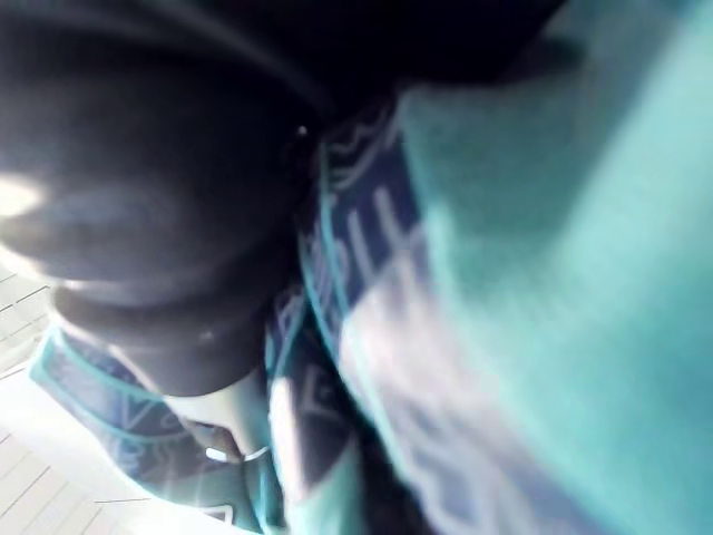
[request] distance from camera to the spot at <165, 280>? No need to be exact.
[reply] About 72 mm.
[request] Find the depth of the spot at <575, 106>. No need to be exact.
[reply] About 71 mm.
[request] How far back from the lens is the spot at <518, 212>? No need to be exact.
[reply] About 72 mm.
